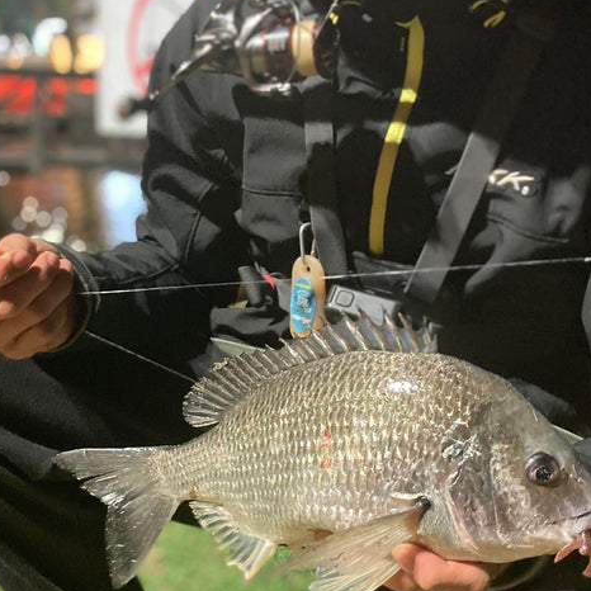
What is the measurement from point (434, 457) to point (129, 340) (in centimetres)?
46

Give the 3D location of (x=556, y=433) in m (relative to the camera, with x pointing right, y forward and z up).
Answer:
(0.25, 0.80, -0.13)

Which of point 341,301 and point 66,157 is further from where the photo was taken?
point 66,157

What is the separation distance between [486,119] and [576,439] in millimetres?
386

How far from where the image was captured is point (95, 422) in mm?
1119

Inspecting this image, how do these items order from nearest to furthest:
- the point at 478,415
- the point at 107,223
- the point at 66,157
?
1. the point at 478,415
2. the point at 107,223
3. the point at 66,157

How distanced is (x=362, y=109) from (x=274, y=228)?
176 millimetres

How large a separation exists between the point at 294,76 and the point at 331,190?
0.46 ft

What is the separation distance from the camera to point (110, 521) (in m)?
0.97

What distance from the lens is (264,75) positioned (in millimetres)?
974

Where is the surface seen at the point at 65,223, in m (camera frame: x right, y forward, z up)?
(-0.57, 1.98, 0.18)

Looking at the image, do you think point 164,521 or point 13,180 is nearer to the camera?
point 164,521

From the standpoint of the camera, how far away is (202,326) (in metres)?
1.04

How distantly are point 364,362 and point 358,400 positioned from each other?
42 mm

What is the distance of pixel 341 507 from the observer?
2.73 ft

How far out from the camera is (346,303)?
949mm

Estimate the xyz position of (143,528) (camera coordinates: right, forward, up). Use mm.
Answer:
(-182, 947, -279)

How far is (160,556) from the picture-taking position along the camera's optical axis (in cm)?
153

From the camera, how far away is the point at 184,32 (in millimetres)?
1165

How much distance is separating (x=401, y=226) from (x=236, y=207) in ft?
0.71

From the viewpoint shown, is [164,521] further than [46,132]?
No

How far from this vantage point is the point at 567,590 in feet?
3.92

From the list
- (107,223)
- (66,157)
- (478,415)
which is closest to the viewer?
(478,415)
